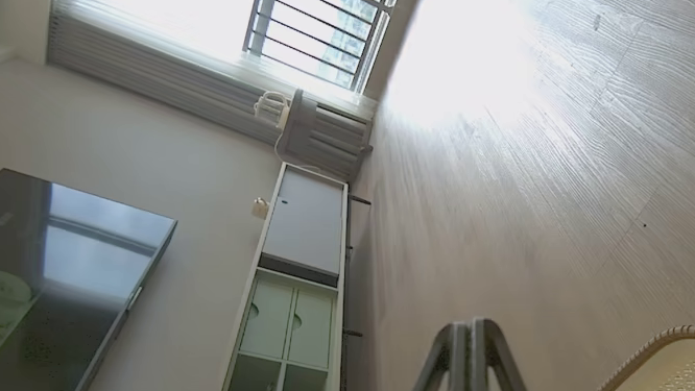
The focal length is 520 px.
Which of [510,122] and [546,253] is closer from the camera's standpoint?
[546,253]

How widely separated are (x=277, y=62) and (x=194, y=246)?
66.90 inches

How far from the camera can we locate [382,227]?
2.469 meters

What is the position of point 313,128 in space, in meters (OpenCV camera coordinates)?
(-0.199, -0.420, 3.506)

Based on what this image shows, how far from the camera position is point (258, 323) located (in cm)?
184.9

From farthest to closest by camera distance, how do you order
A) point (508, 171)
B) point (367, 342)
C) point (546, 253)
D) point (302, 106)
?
point (302, 106)
point (367, 342)
point (508, 171)
point (546, 253)

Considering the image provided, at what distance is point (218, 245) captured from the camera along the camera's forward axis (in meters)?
2.714

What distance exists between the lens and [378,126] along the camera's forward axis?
11.523ft

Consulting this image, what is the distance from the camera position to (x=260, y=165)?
3543 millimetres

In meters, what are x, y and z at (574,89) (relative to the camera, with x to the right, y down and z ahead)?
(0.471, -0.227, 1.036)

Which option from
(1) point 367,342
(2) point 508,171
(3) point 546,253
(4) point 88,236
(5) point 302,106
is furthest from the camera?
(5) point 302,106

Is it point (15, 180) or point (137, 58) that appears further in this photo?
point (137, 58)

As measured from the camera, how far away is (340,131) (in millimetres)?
3522

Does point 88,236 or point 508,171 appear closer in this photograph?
point 508,171

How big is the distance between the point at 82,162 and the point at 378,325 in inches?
74.08

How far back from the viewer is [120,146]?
3.257m

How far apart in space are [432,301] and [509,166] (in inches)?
19.13

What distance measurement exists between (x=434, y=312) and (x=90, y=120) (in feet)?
8.854

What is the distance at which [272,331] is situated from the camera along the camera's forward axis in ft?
5.975

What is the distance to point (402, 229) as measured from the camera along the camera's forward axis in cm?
210.9

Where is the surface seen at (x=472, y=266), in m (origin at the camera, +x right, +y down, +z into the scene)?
(0.316, 0.181, 1.285)

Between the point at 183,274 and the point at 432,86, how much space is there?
54.68 inches

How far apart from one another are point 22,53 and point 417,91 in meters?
2.640
